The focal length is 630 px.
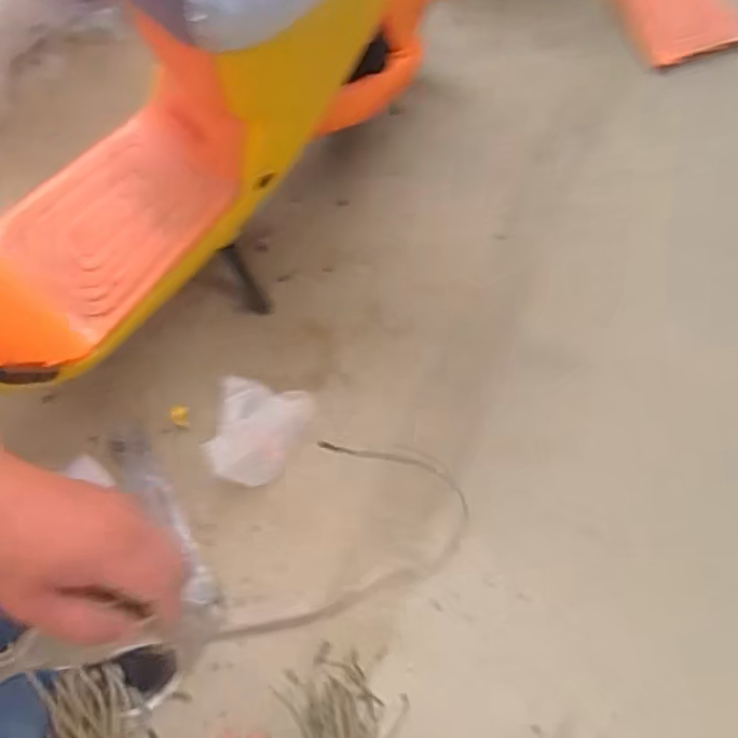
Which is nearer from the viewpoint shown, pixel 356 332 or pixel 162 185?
pixel 162 185

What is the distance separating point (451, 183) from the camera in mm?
1402

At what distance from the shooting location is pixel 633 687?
3.416 ft

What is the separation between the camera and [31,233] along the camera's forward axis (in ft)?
3.43

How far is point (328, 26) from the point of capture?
0.95 m

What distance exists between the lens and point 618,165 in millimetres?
1431

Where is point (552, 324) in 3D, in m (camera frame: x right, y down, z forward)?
(0.376, -0.091, 1.290)

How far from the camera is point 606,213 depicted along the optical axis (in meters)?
1.39

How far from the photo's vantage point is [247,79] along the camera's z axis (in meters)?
1.03

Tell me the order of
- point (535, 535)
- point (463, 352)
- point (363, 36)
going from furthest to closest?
point (463, 352), point (535, 535), point (363, 36)

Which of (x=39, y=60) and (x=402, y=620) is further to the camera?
(x=39, y=60)

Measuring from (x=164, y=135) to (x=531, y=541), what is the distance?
0.95 m

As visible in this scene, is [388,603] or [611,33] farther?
[611,33]

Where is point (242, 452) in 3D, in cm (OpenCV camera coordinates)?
(-22.7, 14.9, 112.9)

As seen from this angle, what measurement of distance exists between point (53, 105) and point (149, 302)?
30.25 inches

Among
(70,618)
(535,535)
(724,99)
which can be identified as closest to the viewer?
(70,618)

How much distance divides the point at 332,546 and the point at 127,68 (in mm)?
1186

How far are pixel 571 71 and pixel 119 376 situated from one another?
48.19 inches

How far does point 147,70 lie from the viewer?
146.6 cm

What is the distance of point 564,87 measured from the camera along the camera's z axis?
1470 mm

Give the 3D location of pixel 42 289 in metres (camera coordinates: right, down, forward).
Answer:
(-0.529, -0.128, 1.023)

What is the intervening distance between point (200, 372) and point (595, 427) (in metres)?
0.77

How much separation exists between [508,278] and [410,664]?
778 millimetres
